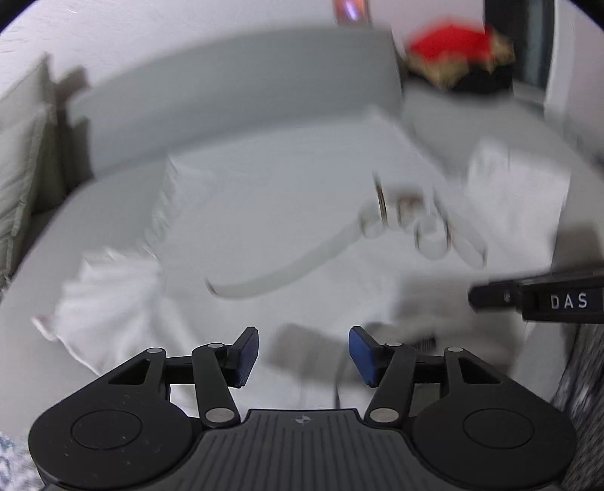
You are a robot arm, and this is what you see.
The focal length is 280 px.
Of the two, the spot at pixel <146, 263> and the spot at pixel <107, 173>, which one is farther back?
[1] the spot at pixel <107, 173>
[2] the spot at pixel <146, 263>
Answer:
1
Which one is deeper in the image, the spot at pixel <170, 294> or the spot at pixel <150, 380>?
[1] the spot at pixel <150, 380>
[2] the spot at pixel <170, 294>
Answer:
2
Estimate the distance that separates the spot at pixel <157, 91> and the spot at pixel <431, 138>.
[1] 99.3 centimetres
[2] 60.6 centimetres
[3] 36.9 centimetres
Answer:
2
